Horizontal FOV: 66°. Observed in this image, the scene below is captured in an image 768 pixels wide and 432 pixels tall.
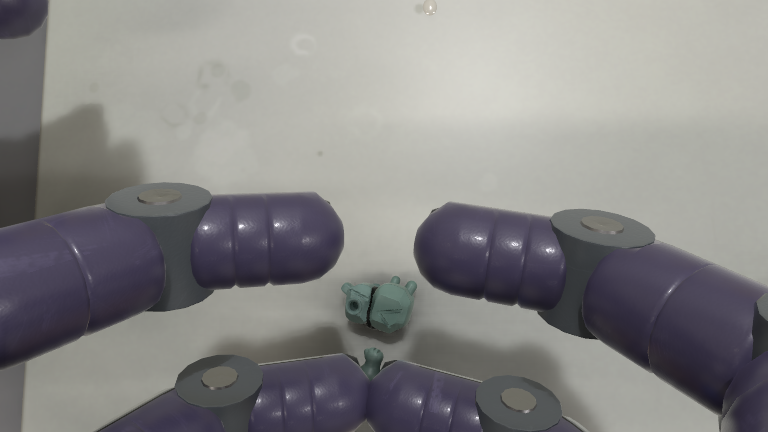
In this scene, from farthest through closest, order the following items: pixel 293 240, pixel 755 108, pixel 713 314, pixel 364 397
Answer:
pixel 755 108, pixel 364 397, pixel 293 240, pixel 713 314

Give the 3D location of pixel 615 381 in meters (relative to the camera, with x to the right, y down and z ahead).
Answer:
(0.069, 0.049, 0.177)

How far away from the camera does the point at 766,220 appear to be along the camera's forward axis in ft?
0.59

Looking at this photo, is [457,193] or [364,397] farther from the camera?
[457,193]

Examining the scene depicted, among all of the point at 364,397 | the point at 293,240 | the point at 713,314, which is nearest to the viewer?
the point at 713,314

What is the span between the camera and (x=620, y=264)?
0.10 meters

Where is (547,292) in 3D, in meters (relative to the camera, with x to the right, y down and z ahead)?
(0.031, 0.014, 0.111)

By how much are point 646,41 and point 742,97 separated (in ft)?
0.11

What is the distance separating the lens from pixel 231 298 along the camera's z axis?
0.625ft

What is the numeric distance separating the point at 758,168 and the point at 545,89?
0.07m

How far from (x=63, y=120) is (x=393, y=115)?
0.12 metres

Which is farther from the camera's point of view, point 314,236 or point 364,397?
point 364,397

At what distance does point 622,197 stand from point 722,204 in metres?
0.03

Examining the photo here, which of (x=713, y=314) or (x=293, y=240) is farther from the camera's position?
(x=293, y=240)

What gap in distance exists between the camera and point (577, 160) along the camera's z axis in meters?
0.19

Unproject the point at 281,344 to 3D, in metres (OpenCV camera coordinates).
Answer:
(-0.032, 0.040, 0.187)

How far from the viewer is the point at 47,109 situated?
0.21 m

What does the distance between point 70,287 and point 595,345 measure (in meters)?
0.14

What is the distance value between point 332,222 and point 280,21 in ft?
0.37

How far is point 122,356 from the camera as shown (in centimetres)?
19.0

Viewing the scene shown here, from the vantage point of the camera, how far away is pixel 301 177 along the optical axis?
19.5 centimetres

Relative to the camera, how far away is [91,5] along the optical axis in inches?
8.37

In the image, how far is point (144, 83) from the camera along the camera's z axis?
0.675 feet
